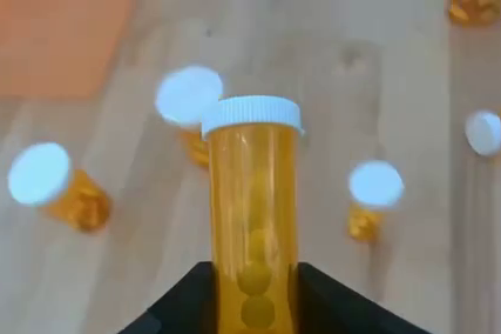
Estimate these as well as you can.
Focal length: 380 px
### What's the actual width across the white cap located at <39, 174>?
4.4 cm

